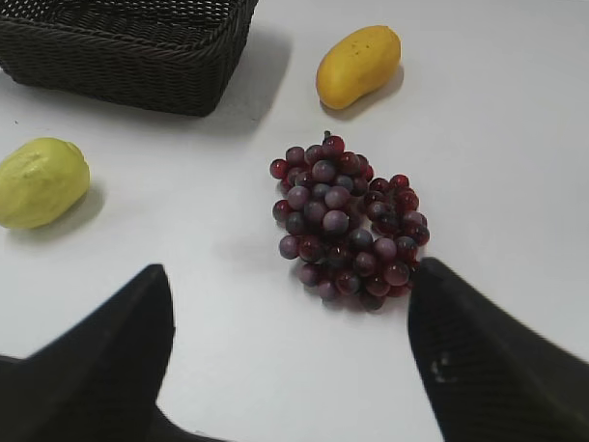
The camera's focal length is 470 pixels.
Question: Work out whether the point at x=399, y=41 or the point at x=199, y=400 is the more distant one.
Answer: the point at x=399, y=41

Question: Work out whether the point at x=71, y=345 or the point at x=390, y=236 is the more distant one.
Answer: the point at x=390, y=236

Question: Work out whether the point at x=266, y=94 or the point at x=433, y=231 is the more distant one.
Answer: the point at x=266, y=94

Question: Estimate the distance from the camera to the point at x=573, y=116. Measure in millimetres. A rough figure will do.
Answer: about 455 millimeters

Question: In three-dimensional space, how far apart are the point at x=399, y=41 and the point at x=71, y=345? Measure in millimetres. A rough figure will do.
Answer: about 472 millimeters

